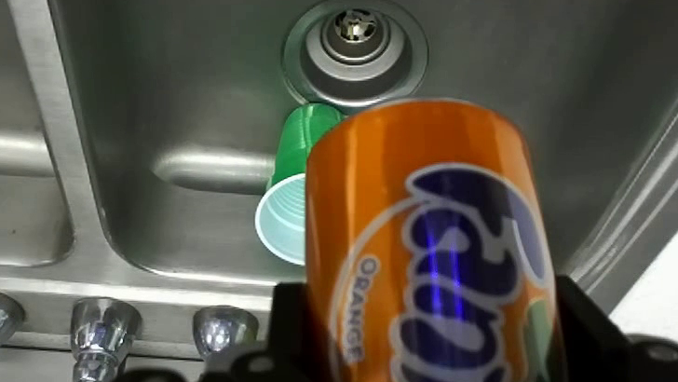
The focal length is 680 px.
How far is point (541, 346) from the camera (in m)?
0.129
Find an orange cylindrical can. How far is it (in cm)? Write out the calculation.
Location: (435, 266)
Opposite edges: (309, 304), (553, 271)
Span in pixels = √((553 - 309)² + (304 - 271)²) = 246 px
Actual span ≈ 5.1 cm
Distance = focal length · actual span / span in pixels = 680 · 5.1 / 246 = 14.1 cm
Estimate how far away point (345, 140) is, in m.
0.154
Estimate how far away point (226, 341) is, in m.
0.574
